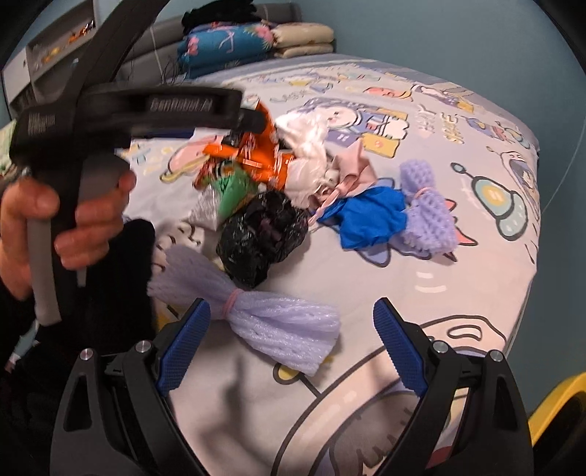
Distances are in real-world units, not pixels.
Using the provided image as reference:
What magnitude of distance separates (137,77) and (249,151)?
1900 millimetres

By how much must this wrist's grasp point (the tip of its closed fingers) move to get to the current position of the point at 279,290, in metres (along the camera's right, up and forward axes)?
(-0.013, -0.007, 0.055)

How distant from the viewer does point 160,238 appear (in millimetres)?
223

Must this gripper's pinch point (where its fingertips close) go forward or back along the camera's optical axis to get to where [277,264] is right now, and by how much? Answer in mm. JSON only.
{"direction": "forward", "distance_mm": 71}

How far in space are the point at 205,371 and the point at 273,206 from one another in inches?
5.51

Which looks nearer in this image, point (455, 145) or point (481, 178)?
point (481, 178)

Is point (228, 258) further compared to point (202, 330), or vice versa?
point (228, 258)

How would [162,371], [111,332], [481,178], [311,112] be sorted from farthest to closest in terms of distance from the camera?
[311,112]
[481,178]
[111,332]
[162,371]

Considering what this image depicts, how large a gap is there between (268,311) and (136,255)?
147mm

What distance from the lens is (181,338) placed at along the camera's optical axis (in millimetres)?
80

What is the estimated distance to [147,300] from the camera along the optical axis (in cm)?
16.6

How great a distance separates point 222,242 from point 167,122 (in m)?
0.117

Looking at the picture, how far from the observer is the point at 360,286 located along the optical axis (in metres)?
0.181

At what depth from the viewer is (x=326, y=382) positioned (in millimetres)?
133

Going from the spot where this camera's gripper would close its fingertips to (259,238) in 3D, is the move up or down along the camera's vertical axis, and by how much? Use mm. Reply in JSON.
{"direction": "up", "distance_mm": 36}

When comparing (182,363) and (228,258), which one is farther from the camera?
(228,258)

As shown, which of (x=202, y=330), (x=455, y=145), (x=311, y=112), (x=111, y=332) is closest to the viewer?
(x=202, y=330)

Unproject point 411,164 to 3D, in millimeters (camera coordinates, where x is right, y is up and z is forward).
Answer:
(140, 87, 230)

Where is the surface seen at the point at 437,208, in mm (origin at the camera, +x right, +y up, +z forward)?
(148, 31, 195)

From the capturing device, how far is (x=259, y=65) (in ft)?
3.520

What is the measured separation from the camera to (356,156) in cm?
20.8

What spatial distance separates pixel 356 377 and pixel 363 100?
0.600 meters

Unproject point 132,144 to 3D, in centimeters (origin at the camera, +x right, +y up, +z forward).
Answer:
(-43.7, 25.6, 45.7)

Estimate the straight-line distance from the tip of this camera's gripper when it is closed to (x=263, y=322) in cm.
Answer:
3.1

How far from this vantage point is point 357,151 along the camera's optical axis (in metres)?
0.210

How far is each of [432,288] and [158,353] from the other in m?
0.206

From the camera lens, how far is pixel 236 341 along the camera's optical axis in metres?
0.155
